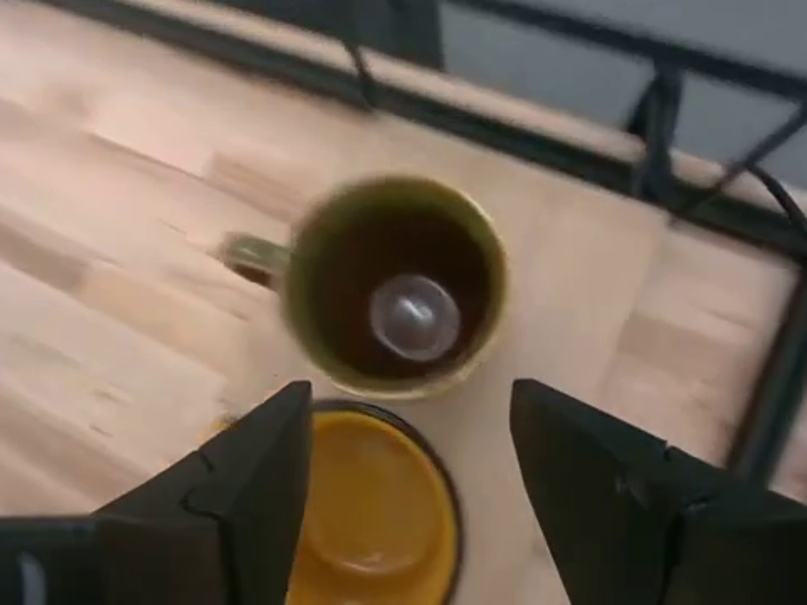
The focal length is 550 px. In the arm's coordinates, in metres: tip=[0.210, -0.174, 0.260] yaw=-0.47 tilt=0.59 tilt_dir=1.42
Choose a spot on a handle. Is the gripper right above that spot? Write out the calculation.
Handle: pixel (254, 257)
Going straight down, the gripper lands at: (454, 406)
Offset right in the image ≈ -0.146 m
Offset up in the image ≈ 0.109 m
Image right, in the arm's axes = (cos(yaw), sin(yaw)) = (cos(-0.47), sin(-0.47)) = (0.892, -0.453)
Image up, in the arm's axes = (-sin(yaw), cos(yaw)) = (0.453, 0.892)
Move = offset right × image right + offset up × image up = -0.146 × (0.892, -0.453) + 0.109 × (0.453, 0.892) = (-0.081, 0.163) m
Target = tip + move = (0.210, -0.174) + (-0.081, 0.163) = (0.129, -0.011) m
Distance to move = √((-0.081)² + 0.163²) = 0.182 m
Lined up (within 0.02 m)? 0.182 ≥ 0.02, so no
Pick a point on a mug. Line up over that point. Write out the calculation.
Mug: pixel (385, 276)
Going straight down, the gripper lands at: (454, 406)
Offset right in the image ≈ -0.040 m
Offset up in the image ≈ 0.078 m
Image right, in the arm's axes = (cos(yaw), sin(yaw)) = (cos(-0.47), sin(-0.47)) = (0.892, -0.453)
Image up, in the arm's axes = (-sin(yaw), cos(yaw)) = (0.453, 0.892)
Move = offset right × image right + offset up × image up = -0.040 × (0.892, -0.453) + 0.078 × (0.453, 0.892) = (0.000, 0.088) m
Target = tip + move = (0.210, -0.174) + (0.000, 0.088) = (0.210, -0.086) m
Distance to move = √(0.000² + 0.088²) = 0.088 m
Lined up already (within 0.02 m)? 0.088 ≥ 0.02, so no
